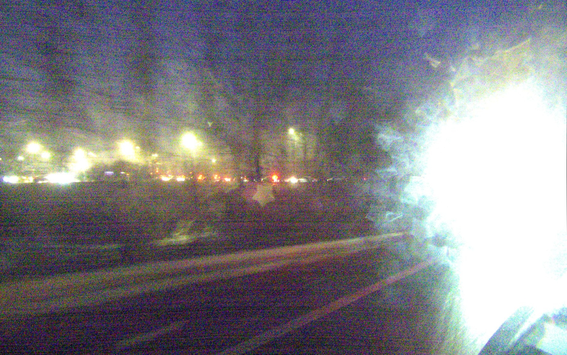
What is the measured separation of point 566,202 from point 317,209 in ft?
48.1

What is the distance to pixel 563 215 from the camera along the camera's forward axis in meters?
10.7

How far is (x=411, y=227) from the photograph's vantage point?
8.73 m

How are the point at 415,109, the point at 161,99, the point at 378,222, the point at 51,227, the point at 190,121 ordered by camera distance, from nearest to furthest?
1. the point at 161,99
2. the point at 378,222
3. the point at 51,227
4. the point at 190,121
5. the point at 415,109

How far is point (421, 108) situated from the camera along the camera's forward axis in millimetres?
16787

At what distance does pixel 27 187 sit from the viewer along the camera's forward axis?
234 inches

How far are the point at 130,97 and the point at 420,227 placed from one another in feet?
26.5

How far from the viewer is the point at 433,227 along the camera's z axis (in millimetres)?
7772

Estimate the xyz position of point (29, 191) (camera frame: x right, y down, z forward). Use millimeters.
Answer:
(-4914, 334, 5770)

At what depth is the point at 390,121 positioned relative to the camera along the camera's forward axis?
44.1ft

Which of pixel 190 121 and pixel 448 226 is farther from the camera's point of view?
pixel 190 121

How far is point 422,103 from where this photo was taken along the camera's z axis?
58.8 feet

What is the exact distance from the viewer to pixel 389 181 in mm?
13885

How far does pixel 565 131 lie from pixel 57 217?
245 ft

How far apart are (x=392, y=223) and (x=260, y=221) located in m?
4.21

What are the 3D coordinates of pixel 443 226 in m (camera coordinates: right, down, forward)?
(4.68, 1.43, 8.38)

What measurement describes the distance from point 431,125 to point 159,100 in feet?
51.4

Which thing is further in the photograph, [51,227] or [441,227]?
[51,227]

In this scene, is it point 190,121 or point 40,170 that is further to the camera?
point 190,121

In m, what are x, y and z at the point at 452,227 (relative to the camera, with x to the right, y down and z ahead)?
(4.90, 1.46, 8.33)

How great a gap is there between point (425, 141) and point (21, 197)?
17.3 metres

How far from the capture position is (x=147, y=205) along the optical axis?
9.58m

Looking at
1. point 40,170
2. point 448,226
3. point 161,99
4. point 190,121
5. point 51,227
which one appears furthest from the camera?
point 190,121
